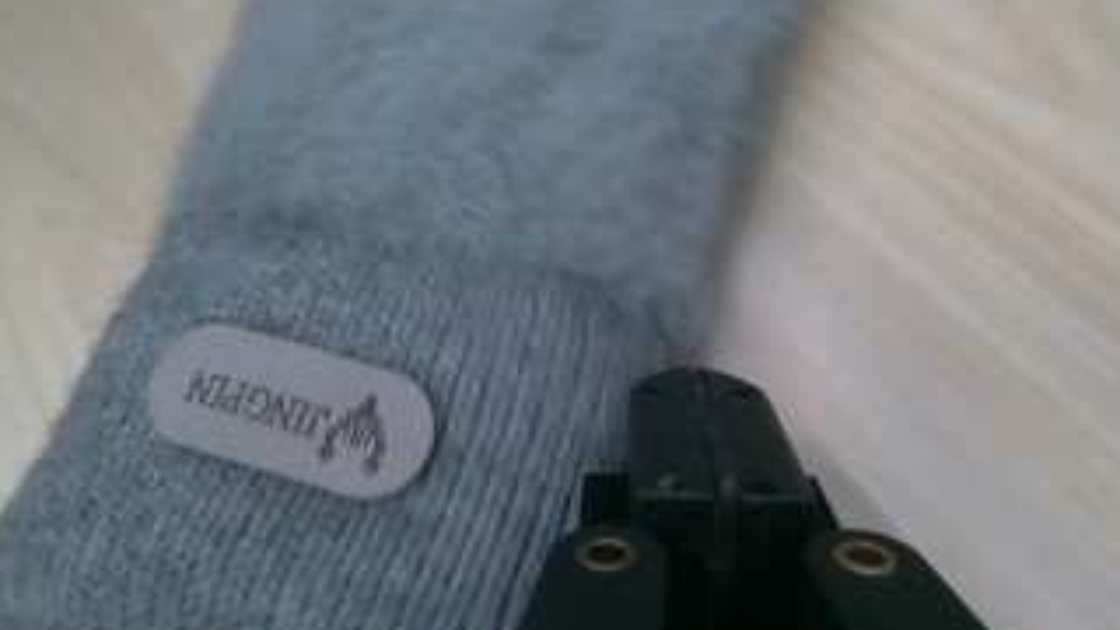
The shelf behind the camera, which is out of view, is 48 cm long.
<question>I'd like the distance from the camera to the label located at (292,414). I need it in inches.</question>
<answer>Close to 3.9 inches.</answer>
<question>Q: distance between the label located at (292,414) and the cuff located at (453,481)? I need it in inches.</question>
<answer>Somewhere around 0.9 inches.</answer>
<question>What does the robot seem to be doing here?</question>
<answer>It seems to be reaching its gripper toward a soft knitted item, perhaps to pick it up or move it.</answer>
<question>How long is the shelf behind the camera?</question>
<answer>The shelf behind the camera is 48 cm long.</answer>
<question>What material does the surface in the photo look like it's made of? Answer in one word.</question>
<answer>Wood</answer>
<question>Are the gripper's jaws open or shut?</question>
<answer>The gripper's jaws are shut, with the two fingers pressed together.</answer>
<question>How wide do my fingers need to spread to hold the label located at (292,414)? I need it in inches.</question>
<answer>About 0.7 inches across.</answer>
